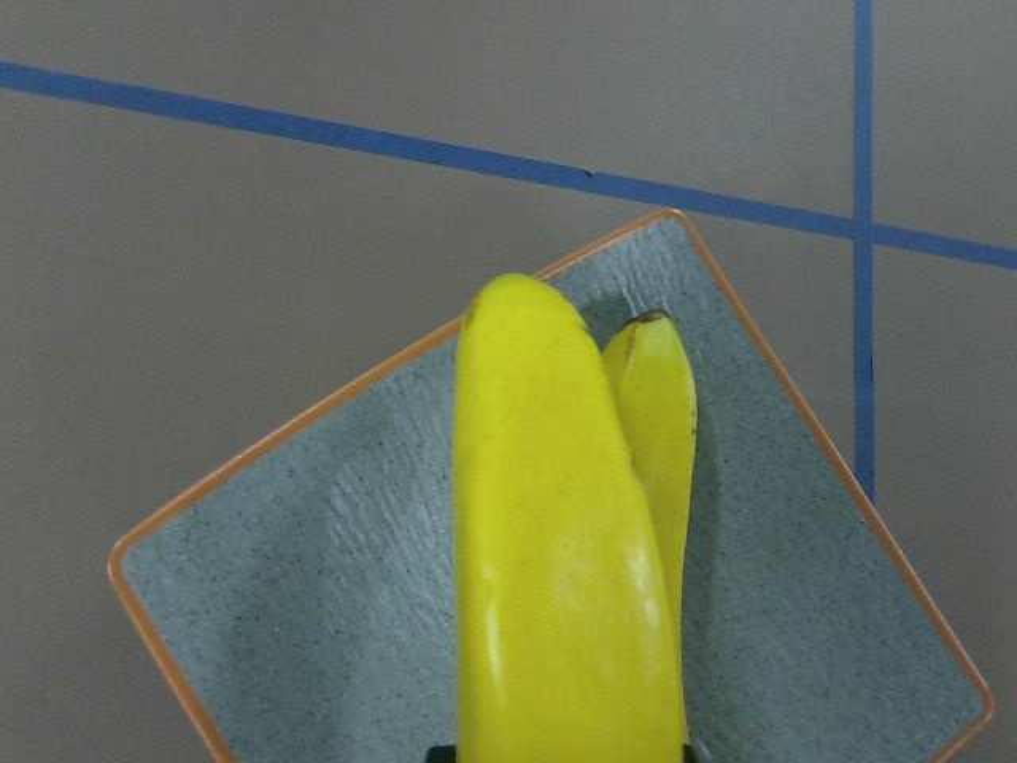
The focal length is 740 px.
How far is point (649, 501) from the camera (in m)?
0.216
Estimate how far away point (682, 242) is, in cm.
25.1
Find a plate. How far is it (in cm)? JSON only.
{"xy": [288, 592], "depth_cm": 22.0}
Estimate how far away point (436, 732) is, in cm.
22.7
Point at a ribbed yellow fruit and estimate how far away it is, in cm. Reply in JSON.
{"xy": [566, 642], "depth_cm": 14.0}
